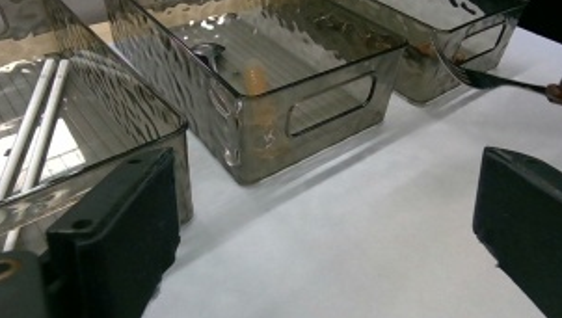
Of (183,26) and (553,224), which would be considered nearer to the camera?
(553,224)

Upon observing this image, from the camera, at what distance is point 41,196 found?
0.18 meters

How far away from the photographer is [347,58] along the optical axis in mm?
363

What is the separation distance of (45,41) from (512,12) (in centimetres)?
45.1

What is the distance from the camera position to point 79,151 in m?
0.30

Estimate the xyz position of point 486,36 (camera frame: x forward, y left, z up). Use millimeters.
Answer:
(376, -198, 118)

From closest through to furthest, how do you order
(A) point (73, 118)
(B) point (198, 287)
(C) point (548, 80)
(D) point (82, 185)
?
(D) point (82, 185) → (B) point (198, 287) → (A) point (73, 118) → (C) point (548, 80)

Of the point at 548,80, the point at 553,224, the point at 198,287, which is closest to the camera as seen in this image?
the point at 553,224

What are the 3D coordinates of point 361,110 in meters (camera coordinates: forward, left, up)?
(0.317, -0.064, 0.038)

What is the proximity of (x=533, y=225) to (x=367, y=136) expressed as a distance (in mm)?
259

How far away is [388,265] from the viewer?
246 mm

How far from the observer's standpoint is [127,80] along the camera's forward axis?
0.26m

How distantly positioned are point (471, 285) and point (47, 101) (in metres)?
0.35

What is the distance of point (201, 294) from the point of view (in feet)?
0.74

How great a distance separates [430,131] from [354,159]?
0.08 metres

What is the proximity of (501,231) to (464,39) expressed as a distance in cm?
30.7

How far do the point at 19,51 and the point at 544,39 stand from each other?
60.5 cm

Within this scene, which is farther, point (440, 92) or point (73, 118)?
point (440, 92)

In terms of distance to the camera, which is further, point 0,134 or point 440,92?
point 440,92

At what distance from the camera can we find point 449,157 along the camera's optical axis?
1.061 feet

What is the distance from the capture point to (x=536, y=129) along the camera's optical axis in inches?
14.13

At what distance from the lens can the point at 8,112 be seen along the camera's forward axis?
32.6 centimetres

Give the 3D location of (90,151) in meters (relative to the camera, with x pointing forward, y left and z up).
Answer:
(0.300, 0.139, 0.006)
